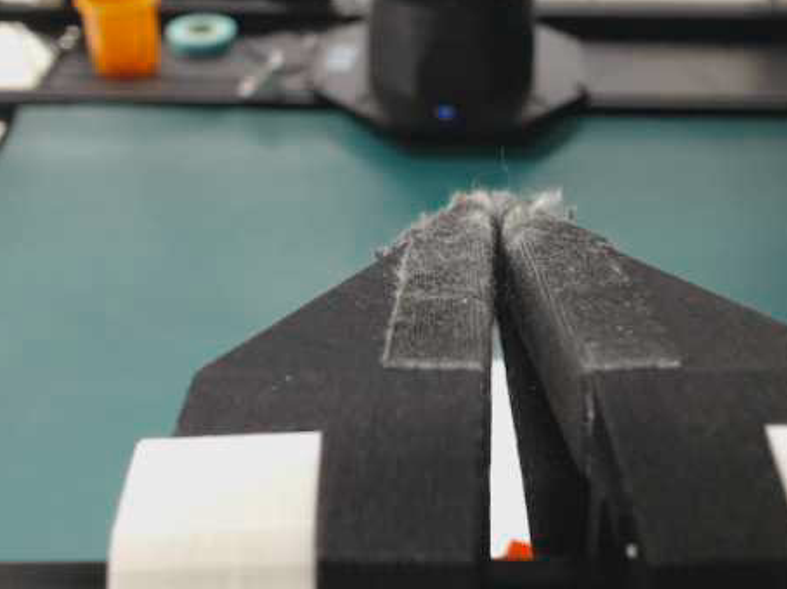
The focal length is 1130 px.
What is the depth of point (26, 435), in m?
0.525
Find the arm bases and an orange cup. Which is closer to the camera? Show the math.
Arm bases: pixel (455, 18), depth: about 74.0 cm
Orange cup: pixel (118, 21), depth: about 81.6 cm
Comparison: 74.0 < 81.6
Closer: arm bases
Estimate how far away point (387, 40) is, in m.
0.771
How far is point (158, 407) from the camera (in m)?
0.546
